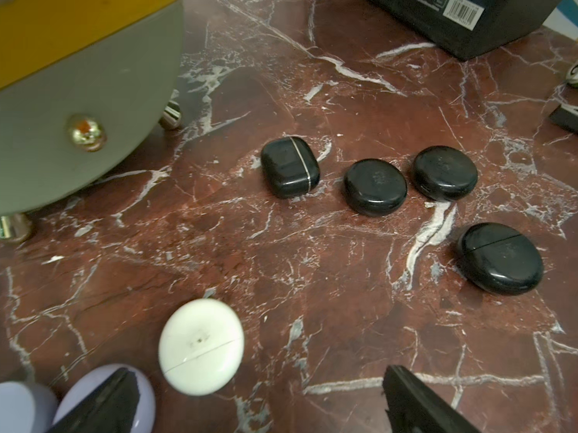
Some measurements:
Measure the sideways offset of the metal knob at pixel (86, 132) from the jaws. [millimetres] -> About 113 mm to the left.
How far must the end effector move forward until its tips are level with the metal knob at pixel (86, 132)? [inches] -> Estimated 4.6 in.
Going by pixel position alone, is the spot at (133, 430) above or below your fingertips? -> The spot at (133, 430) appears below the fingertips in the picture.
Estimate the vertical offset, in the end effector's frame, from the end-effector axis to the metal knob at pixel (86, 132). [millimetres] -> Go 65 mm up.
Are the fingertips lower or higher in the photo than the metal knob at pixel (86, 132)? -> In the photo, the fingertips appear lower than the metal knob at pixel (86, 132).
